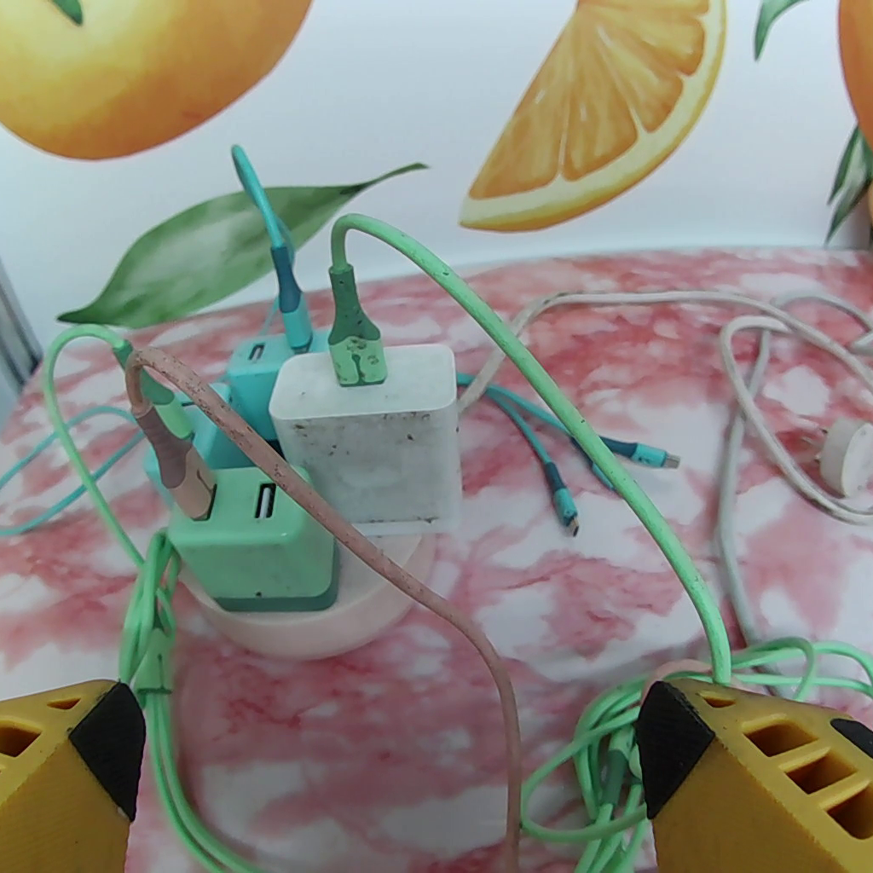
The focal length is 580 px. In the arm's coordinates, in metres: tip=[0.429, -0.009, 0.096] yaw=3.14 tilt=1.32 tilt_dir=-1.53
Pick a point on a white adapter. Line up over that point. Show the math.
White adapter: pixel (377, 450)
Going straight down, the gripper lands at: (408, 802)
Gap right in the image ≈ 0.004 m
Gap up in the image ≈ 0.084 m
Image right, in the arm's axes = (cos(yaw), sin(yaw)) = (cos(3.14), sin(3.14)) = (-1.000, 0.002)
Image up, in the arm's axes = (-sin(yaw), cos(yaw)) = (-0.002, -1.000)
Move = gap right × image right + gap up × image up = 0.004 × (-1.000, 0.002) + 0.084 × (-0.002, -1.000) = (-0.004, -0.084) m
Goal = tip + move = (0.429, -0.009) + (-0.004, -0.084) = (0.425, -0.093) m
Distance to move = √((-0.004)² + (-0.084)²) = 0.084 m
Lined up before moving (within 0.02 m)? 0.084 ≥ 0.02, so no
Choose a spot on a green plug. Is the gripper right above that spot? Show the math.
Green plug: pixel (357, 355)
Going straight down, the gripper lands at: (408, 802)
Gap right in the image ≈ 0.002 m
Gap up in the image ≈ 0.098 m
Image right, in the arm's axes = (cos(yaw), sin(yaw)) = (cos(3.14), sin(3.14)) = (-1.000, 0.002)
Image up, in the arm's axes = (-sin(yaw), cos(yaw)) = (-0.002, -1.000)
Move = gap right × image right + gap up × image up = 0.002 × (-1.000, 0.002) + 0.098 × (-0.002, -1.000) = (-0.002, -0.098) m
Goal = tip + move = (0.429, -0.009) + (-0.002, -0.098) = (0.427, -0.107) m
Distance to move = √((-0.002)² + (-0.098)²) = 0.098 m
Lined up (within 0.02 m)? 0.098 ≥ 0.02, so no
